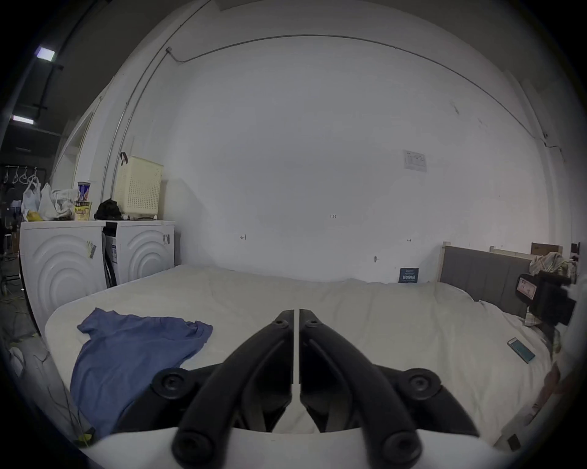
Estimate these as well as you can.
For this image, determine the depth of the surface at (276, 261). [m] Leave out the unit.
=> 1.25
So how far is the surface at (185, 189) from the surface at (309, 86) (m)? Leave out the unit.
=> 1.44
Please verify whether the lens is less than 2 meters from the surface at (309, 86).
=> yes
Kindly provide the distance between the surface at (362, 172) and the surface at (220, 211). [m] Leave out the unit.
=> 1.12
